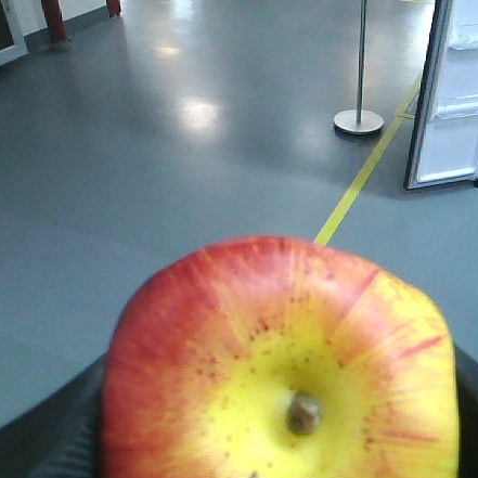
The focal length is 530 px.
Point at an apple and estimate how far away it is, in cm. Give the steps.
Position in the image: (282, 370)
Edges: (104, 378), (455, 378)
Span in the image = 455 - 104 = 351 px
Actual span ≈ 6.0 cm
Distance from the camera = focal length × actual span / span in the image = 530 × 6.0 / 351 = 9.1 cm
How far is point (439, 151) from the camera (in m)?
2.253
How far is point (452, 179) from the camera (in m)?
2.363
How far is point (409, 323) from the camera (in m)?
0.095
